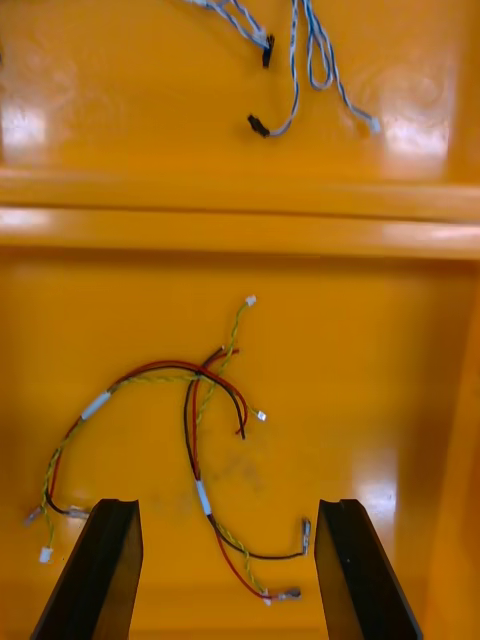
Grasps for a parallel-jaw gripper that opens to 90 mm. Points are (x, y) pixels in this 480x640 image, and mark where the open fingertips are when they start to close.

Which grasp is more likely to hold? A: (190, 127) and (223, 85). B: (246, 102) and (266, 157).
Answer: B

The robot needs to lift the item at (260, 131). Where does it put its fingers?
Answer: [[239, 149], [274, 111]]

